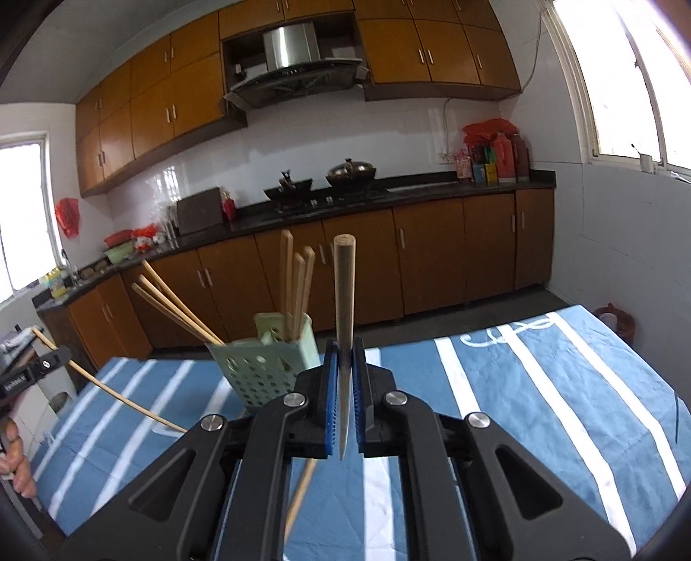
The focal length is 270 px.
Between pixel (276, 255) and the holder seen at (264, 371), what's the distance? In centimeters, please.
117 centimetres
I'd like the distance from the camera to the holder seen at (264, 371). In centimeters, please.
30 centimetres
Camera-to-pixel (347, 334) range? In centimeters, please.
11 centimetres
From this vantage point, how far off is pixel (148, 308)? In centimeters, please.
151 centimetres
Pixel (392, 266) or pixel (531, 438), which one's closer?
pixel (531, 438)
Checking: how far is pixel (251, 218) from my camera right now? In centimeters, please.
168 centimetres
